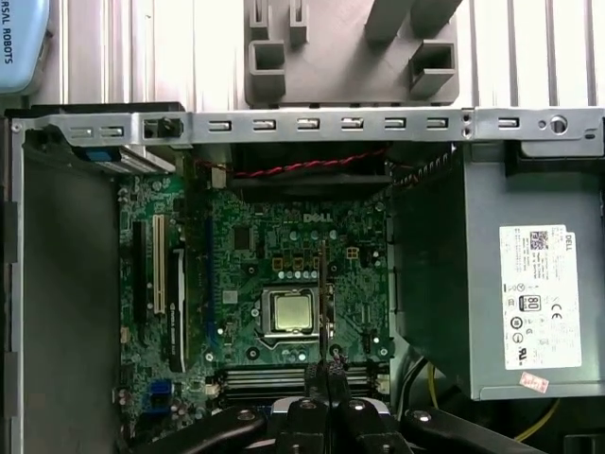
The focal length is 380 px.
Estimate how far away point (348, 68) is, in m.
0.358
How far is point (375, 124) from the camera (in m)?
0.188
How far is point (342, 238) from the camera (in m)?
0.343
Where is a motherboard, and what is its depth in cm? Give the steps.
Location: (219, 305)
Edges: (121, 309), (386, 300)
Size in the image = sqrt((386 - 121)^2 + (309 - 300)^2) = 265 px
Actual size: about 24.1 cm
Distance from the camera = focal length * actual size / size in the image = 380 * 24.1 / 265 = 34.6 cm
